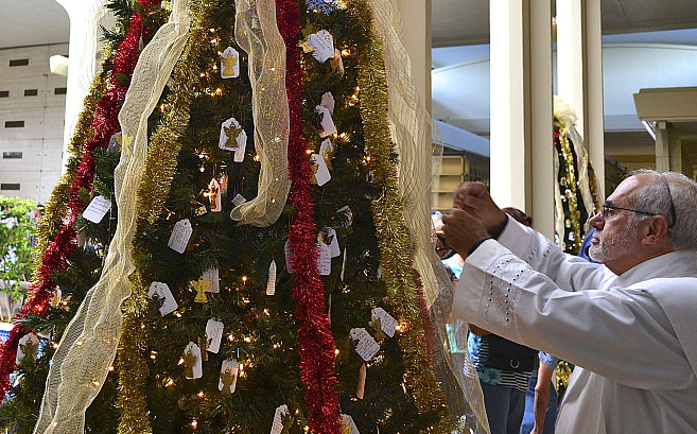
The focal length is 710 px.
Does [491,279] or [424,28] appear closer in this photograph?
[491,279]

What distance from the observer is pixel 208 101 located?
137 cm

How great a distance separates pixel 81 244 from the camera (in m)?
1.45

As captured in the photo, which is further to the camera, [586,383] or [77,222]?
[586,383]

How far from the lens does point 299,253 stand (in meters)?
1.30

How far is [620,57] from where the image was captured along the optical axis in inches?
454

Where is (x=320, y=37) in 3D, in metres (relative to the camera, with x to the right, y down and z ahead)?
(-0.05, -0.36, 1.42)

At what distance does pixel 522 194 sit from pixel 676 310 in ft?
8.86

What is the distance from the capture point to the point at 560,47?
606 cm

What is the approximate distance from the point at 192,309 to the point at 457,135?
956 cm

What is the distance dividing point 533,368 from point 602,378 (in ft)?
4.42

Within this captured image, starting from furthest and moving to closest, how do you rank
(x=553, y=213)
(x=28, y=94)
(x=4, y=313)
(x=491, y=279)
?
(x=28, y=94)
(x=4, y=313)
(x=553, y=213)
(x=491, y=279)

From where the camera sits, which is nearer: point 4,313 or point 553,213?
point 553,213

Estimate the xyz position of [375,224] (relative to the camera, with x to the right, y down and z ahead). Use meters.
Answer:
(0.05, 0.02, 1.45)

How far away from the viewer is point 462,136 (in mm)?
10756

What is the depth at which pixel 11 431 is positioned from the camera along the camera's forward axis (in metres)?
1.38

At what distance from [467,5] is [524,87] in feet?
14.9

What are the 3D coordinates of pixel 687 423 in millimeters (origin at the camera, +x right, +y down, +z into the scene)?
(742, 452, 1547)

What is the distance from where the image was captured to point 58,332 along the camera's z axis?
1.38 meters

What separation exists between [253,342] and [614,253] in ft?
3.08

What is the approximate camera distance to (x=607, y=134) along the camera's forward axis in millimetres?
13045

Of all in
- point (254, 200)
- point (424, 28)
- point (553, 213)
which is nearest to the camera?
point (254, 200)

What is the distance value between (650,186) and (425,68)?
0.95 metres
